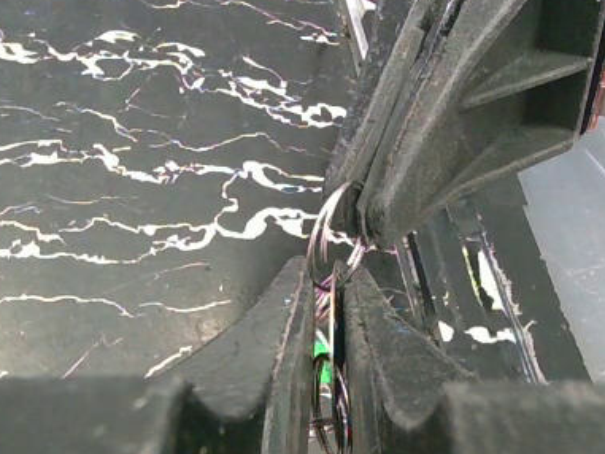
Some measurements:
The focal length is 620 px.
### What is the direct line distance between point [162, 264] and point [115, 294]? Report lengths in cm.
~3.4 cm.

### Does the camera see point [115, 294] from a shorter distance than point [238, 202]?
Yes.

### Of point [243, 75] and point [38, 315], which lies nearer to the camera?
Point [38, 315].

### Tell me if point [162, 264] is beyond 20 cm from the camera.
Yes.

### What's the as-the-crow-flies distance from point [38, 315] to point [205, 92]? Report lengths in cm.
~20.8 cm.

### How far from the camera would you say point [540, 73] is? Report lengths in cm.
~15.3 cm.

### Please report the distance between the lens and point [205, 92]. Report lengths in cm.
~47.1 cm.

